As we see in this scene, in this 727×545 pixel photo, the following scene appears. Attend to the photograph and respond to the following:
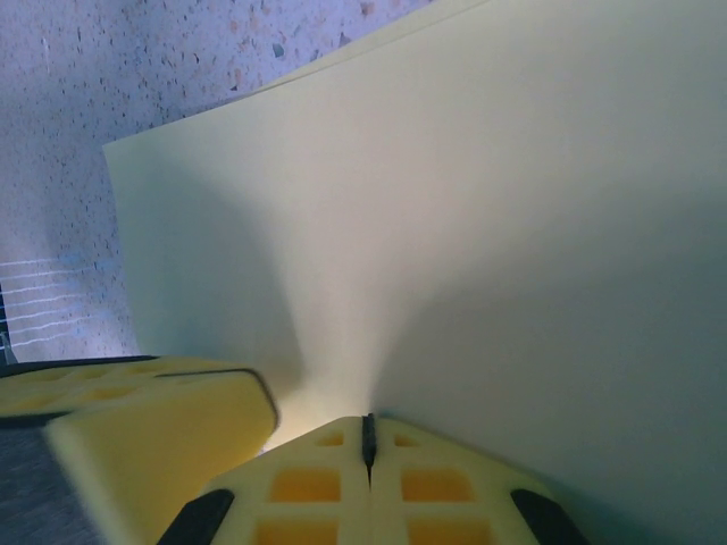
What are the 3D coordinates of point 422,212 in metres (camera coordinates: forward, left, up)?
(0.077, -0.010, 0.011)

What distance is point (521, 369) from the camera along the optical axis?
0.226ft

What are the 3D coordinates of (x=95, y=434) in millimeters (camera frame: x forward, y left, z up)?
(73, 45, -26)

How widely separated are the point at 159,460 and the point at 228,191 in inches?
2.77

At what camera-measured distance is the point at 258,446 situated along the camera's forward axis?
94mm

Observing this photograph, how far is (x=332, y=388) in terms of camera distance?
103 millimetres

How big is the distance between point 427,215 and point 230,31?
0.074 m

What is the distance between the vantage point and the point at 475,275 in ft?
0.237

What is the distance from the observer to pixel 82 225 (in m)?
0.229

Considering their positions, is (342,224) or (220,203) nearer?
(342,224)

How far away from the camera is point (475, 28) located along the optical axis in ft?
0.214

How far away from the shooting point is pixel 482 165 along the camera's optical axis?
0.068 m

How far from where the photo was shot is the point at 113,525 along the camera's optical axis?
0.072 metres

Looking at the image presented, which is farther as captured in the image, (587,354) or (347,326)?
(347,326)

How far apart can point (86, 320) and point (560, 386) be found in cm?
26.9

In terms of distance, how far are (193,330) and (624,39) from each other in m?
0.142

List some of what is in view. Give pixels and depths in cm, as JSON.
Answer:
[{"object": "sheet", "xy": [477, 204], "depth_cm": 7.0}]

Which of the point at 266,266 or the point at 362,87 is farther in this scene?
the point at 266,266
